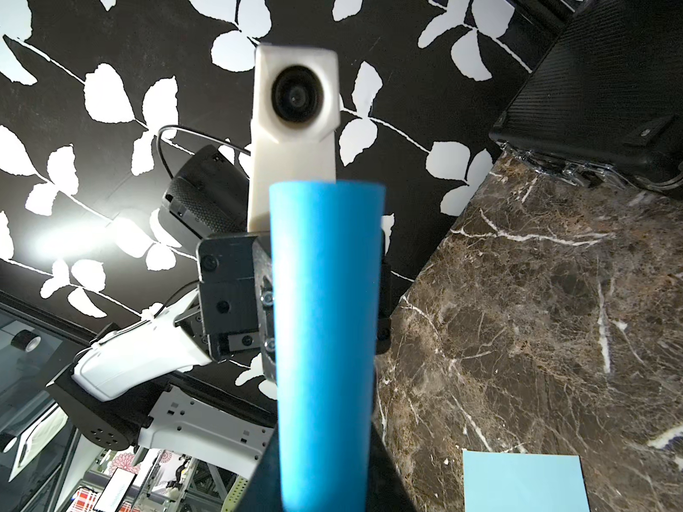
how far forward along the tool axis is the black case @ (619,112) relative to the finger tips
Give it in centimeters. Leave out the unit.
24.8
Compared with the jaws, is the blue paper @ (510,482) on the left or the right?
right
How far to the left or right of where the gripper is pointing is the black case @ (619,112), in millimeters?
right 286
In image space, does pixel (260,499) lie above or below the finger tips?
below
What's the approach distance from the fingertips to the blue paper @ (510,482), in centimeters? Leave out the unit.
9.9
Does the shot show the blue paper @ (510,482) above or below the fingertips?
below
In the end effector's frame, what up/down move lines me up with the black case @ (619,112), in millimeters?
up 86
